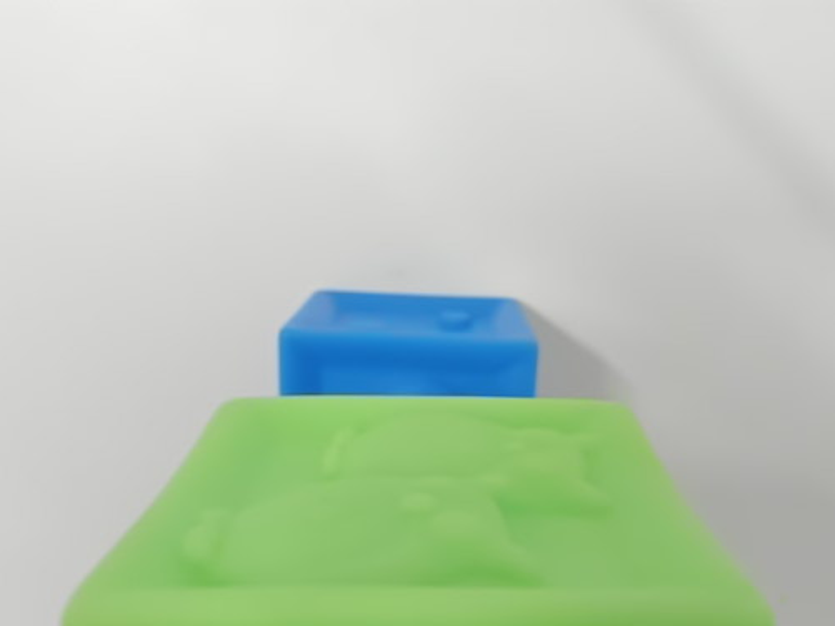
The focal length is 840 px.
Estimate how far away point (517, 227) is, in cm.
21.4
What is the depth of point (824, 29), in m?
0.202
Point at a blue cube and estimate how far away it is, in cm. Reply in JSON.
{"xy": [350, 342], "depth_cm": 17.3}
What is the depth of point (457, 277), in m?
0.218
